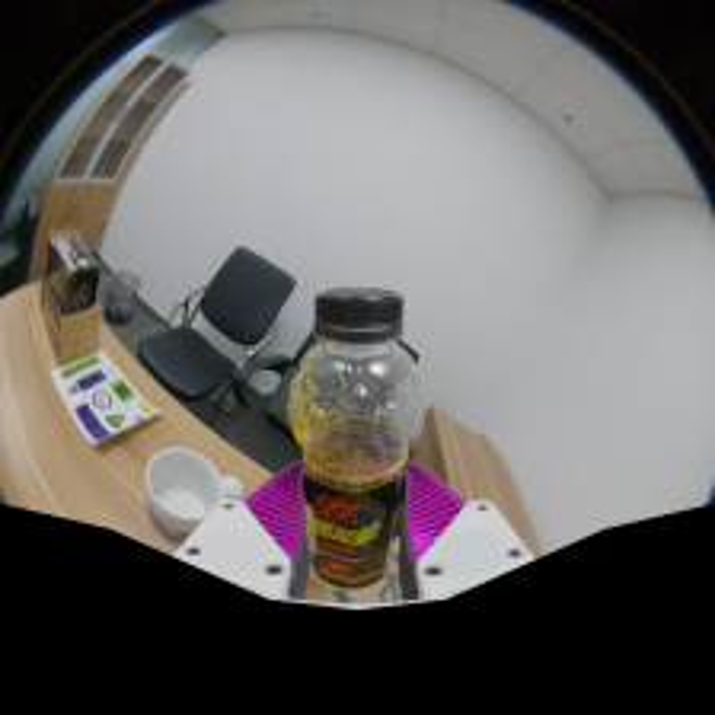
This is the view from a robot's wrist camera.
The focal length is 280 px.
Q1. What's the depth of the spot at pixel 394,234 in this frame? Give it in centimeters.
A1. Approximately 132 cm.

Q2. Is the distance from the camera to the spot at pixel 167,272 greater than the distance to the spot at pixel 588,375?
A2. yes

Q3. Estimate how far from the lens the spot at pixel 480,167 is. Give it in centimeters.
A3. I'd say 114 cm.

Q4. Length of the straight line joining the spot at pixel 394,234 and the spot at pixel 212,164? Give it in centimeters.
A4. Close to 122 cm.

Q5. As seen in the photo, which lies farther from the camera: the spot at pixel 531,464 or the spot at pixel 391,282?
A5. The spot at pixel 391,282.

Q6. How far does the camera sit from the spot at pixel 212,164? Give it in centimeters.
A6. Somewhere near 121 cm.

